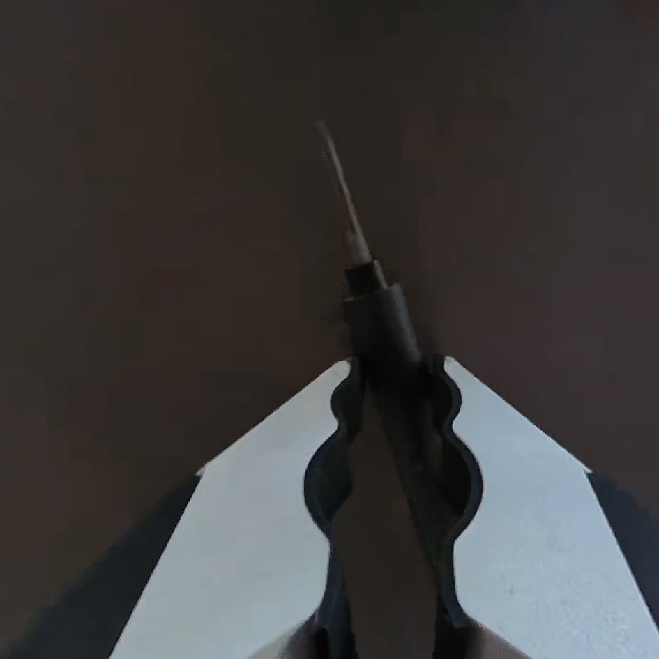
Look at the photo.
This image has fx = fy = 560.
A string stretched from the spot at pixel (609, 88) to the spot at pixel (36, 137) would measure 5.4 inches.
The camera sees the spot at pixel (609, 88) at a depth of 5.6 inches.
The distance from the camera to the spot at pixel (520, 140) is 5.7 inches.
